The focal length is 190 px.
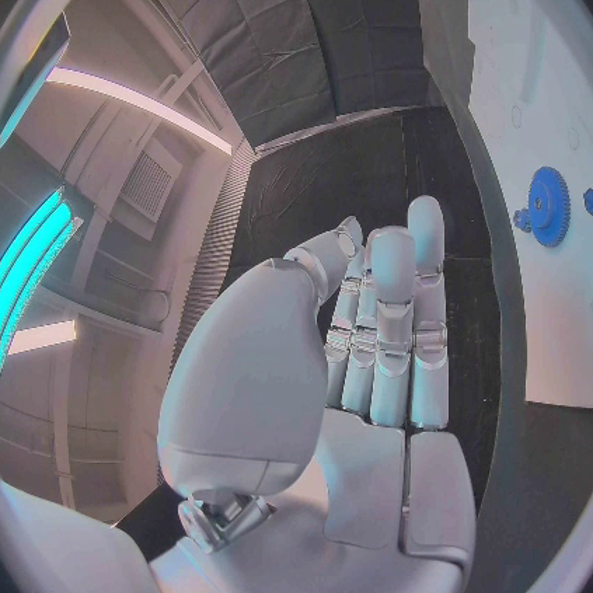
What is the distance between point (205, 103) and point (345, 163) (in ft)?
7.18

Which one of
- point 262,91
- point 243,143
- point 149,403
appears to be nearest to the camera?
point 262,91

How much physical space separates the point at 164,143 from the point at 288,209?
1646 millimetres

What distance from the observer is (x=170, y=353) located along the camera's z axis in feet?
4.10

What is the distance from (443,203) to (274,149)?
118.3 centimetres

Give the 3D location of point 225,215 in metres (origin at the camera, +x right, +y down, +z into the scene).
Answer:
(-0.541, -0.490, 1.336)

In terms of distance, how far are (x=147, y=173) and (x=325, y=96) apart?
5.453ft

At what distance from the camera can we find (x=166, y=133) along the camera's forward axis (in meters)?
1.46

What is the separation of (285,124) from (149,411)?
6.794 ft

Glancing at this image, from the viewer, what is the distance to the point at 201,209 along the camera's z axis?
1554 mm

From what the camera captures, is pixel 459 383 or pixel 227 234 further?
pixel 227 234

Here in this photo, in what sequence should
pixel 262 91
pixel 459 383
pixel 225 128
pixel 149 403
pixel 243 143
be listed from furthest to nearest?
pixel 225 128
pixel 243 143
pixel 149 403
pixel 262 91
pixel 459 383

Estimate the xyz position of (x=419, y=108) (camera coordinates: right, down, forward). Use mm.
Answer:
(735, -918, 792)

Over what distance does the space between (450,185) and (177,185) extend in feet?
7.48

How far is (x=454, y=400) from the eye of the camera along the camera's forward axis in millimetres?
502

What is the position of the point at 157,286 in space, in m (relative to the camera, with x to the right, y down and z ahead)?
(-1.305, -0.075, 1.527)

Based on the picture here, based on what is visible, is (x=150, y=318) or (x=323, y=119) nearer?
(x=323, y=119)

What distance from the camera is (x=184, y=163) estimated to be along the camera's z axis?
67.75 inches

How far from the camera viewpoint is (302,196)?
1009 mm

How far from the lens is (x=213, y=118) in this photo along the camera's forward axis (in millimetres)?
1987

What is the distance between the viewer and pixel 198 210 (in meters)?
1.57

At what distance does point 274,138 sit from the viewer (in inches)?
47.83
